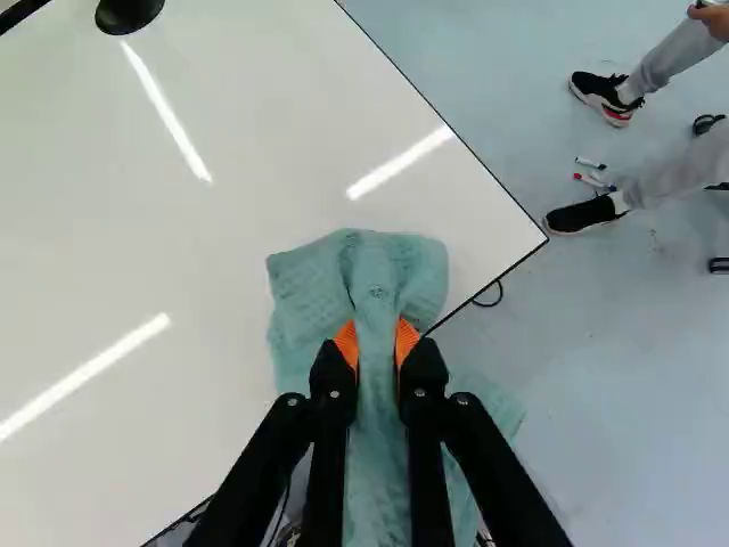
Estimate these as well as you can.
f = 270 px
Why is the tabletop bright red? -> It isn't red; it's white.
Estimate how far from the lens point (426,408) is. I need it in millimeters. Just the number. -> 120
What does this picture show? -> A black gripper with orange tips holds a teal cloth at the edge of a shiny white table, with a person's legs and feet visible on the pale floor nearby.
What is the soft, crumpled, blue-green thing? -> A cloth or towel.
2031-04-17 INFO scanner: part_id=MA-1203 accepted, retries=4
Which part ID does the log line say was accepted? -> The accepted part ID is MA-1203.
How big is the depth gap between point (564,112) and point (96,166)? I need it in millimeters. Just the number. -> 900
